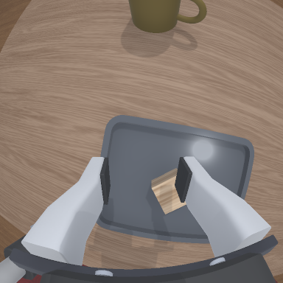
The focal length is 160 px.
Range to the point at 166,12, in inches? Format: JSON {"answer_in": 5.7}
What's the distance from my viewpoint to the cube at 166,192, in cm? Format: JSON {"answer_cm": 14.5}
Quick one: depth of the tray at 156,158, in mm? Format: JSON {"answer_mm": 178}
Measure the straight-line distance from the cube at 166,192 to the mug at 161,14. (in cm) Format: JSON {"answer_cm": 20.6}
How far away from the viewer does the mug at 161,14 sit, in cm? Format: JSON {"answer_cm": 14.5}
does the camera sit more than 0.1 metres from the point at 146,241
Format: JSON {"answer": true}
